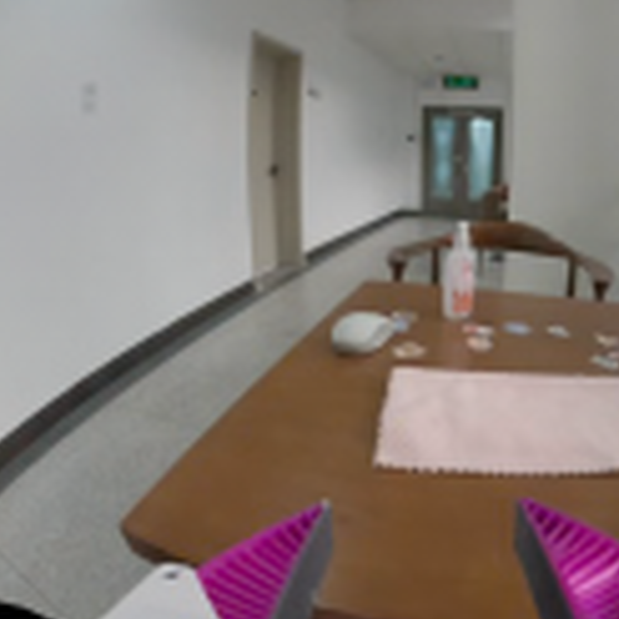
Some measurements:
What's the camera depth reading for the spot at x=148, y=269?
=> 2.46 metres.
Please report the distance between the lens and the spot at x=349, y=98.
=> 5.04 metres or so.
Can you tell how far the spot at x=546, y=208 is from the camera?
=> I'd say 1.62 metres.
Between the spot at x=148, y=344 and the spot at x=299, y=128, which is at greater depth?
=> The spot at x=299, y=128 is the farther one.
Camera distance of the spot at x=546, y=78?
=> About 1.48 metres.
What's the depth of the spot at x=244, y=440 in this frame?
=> Approximately 0.41 metres.
